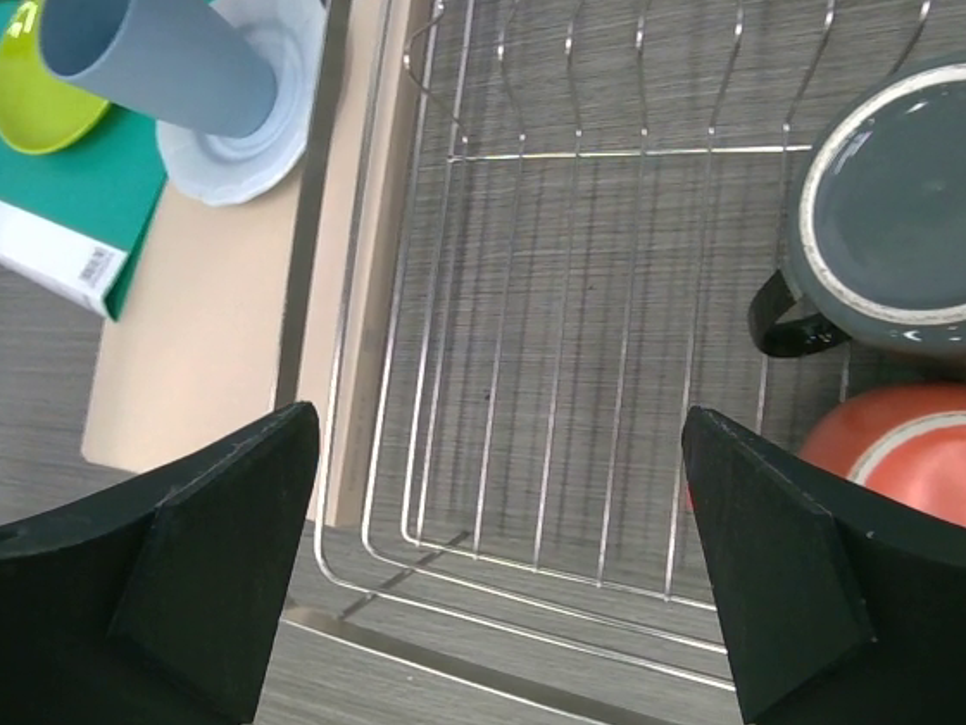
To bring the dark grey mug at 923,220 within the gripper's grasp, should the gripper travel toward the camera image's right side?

yes

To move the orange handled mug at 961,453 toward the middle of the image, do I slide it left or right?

left

